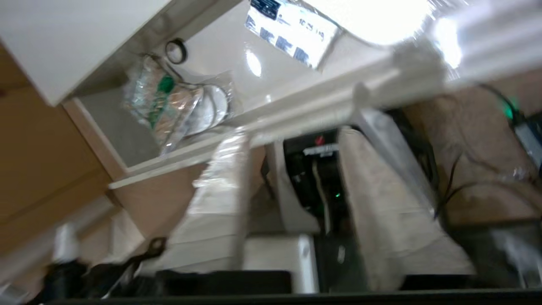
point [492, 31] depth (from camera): 13.5 inches
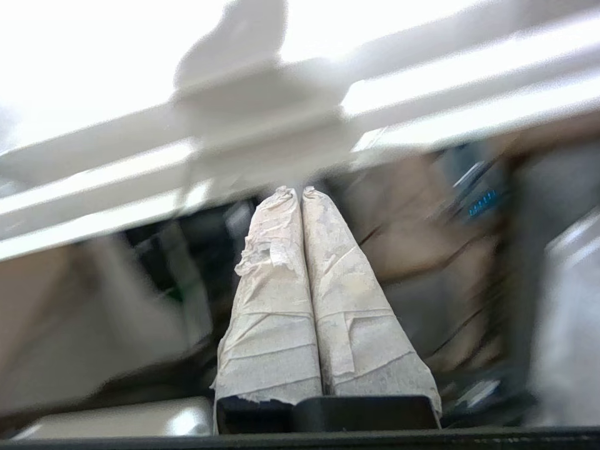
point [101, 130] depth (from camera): 19.2 inches
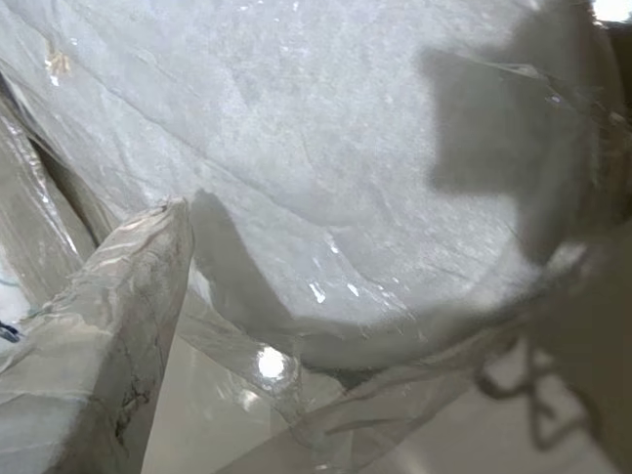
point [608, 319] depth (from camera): 12.9 inches
